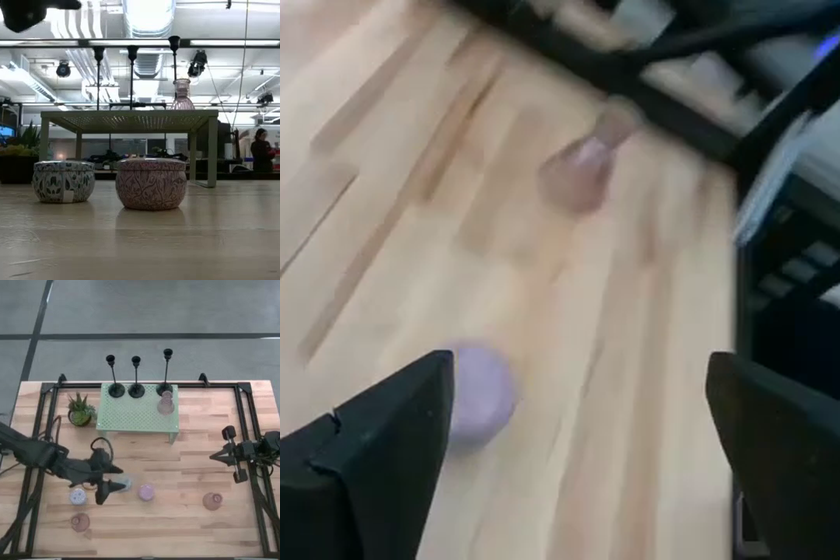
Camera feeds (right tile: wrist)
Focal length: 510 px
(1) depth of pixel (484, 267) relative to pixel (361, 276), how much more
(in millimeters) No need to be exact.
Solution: 53 mm.
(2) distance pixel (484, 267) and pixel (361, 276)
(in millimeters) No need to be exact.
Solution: 95 mm.
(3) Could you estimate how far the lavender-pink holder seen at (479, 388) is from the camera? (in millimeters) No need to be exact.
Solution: 297 mm.
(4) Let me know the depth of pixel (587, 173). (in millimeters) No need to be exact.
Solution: 465 mm.
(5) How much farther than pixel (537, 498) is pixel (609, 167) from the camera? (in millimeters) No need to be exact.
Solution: 145 mm.
